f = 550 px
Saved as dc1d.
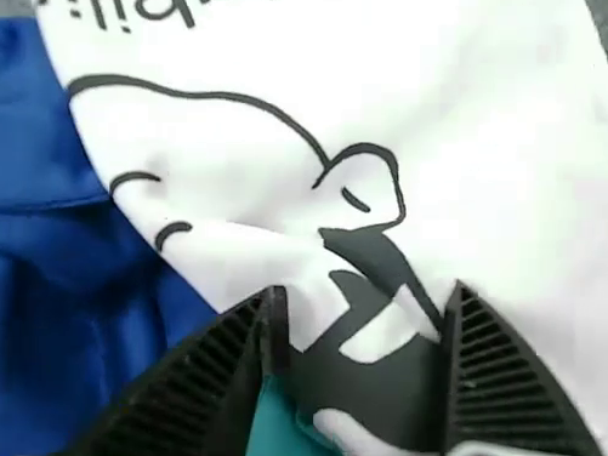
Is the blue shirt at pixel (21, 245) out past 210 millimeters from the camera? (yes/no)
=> No
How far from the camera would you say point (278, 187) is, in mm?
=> 153
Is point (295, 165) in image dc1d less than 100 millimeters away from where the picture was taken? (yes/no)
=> No
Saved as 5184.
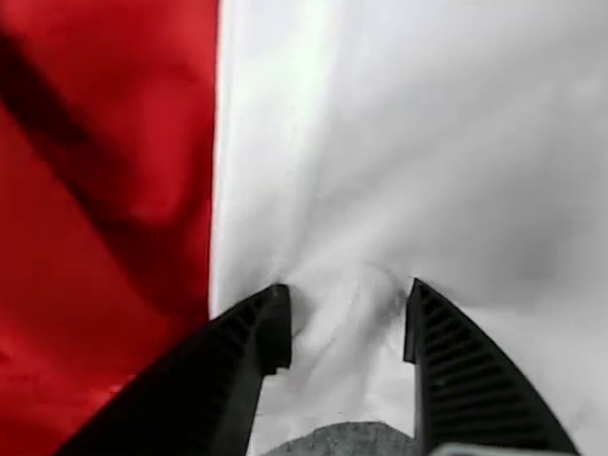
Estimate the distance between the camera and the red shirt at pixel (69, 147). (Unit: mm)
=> 125
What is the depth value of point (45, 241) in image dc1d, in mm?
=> 159
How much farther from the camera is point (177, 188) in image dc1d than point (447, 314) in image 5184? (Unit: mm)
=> 35
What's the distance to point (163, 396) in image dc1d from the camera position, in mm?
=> 94
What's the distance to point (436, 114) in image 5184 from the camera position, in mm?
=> 117
